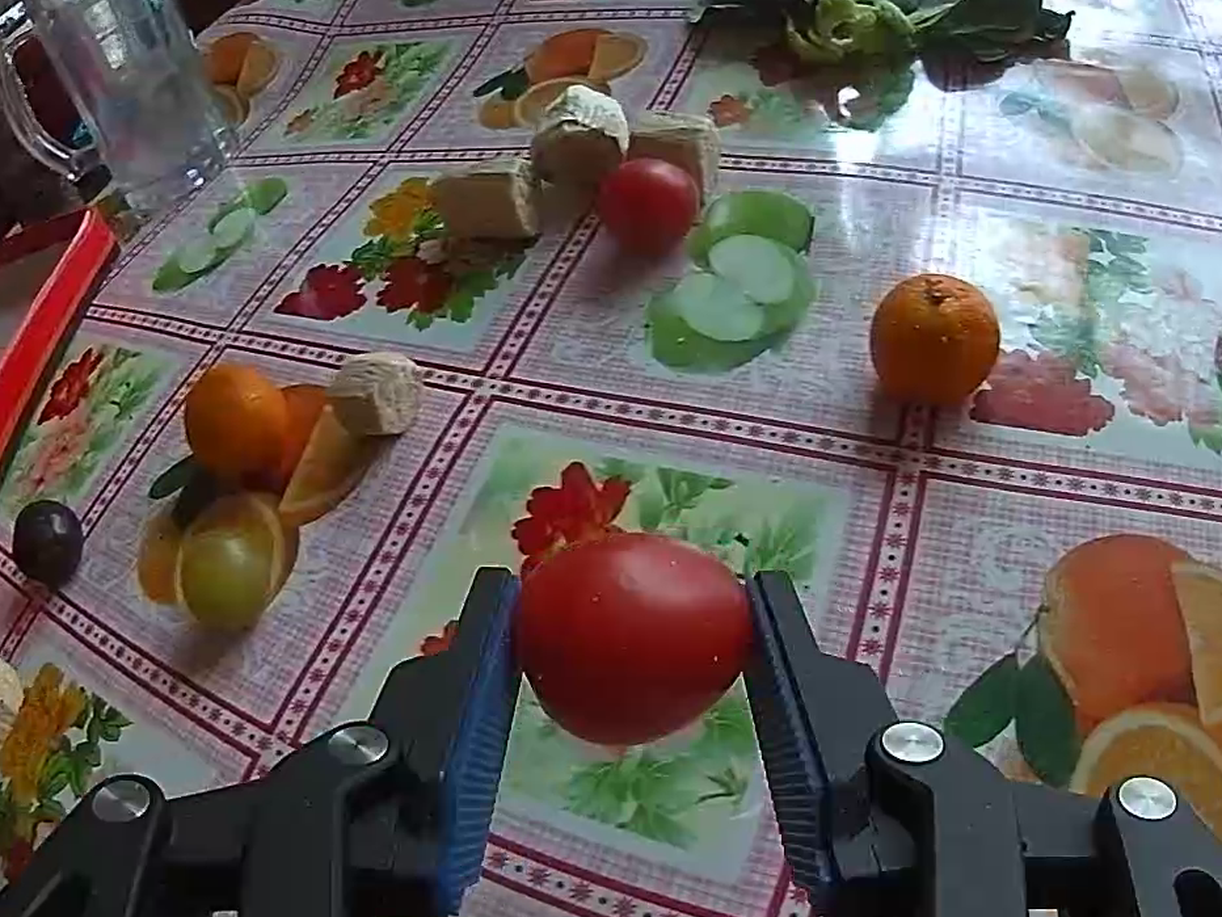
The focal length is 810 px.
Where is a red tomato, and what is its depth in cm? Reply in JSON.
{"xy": [633, 636], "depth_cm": 10.2}
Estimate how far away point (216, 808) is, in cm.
6.9
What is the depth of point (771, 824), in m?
0.142
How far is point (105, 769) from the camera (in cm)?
16.7
